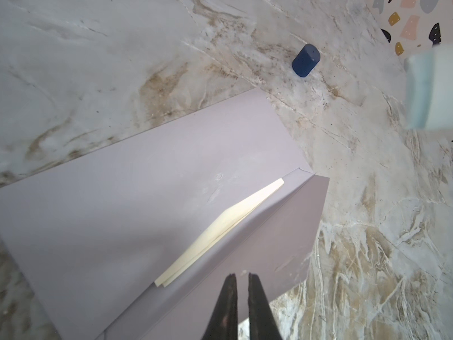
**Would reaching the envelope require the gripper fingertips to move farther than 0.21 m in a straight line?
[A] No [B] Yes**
A

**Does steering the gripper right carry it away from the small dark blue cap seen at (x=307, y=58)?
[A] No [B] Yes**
A

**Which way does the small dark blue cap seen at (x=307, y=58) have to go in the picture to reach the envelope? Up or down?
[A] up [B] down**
B

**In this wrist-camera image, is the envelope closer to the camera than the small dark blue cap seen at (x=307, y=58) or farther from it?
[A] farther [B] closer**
B

